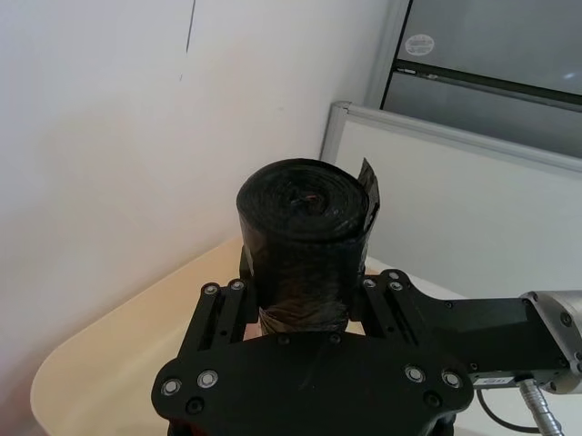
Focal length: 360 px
Relative to the camera, the surface at <221, 342> sits at a depth of 5.2 inches.
The surface at <265, 372> has a depth from the camera of 4.3 inches.
Given the surface at <123, 44> and the surface at <186, 400>, the farther one from the lens is the surface at <123, 44>.
The surface at <469, 277> is at a depth of 29.5 inches.
